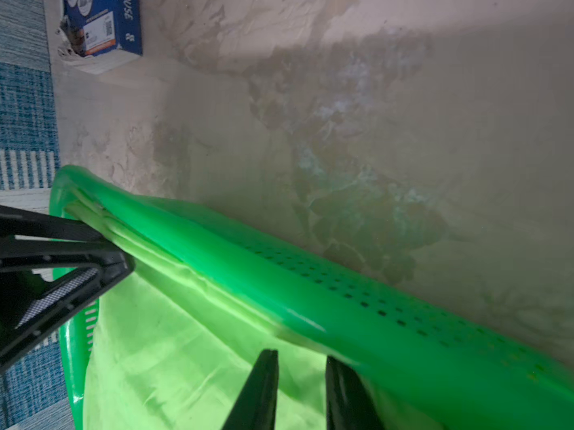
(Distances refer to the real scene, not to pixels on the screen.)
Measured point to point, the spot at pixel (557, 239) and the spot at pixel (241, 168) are 19.5 centimeters apart.
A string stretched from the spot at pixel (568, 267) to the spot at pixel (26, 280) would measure 24.6 centimeters.
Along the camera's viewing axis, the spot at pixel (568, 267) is 10.7 centimeters out.
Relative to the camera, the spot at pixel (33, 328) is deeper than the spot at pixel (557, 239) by 2.5 centimeters.
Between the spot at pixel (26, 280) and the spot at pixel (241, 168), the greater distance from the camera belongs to the spot at pixel (241, 168).
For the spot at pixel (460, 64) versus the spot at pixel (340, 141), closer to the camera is the spot at pixel (460, 64).
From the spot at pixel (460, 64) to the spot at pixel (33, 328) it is 23.0 centimeters.
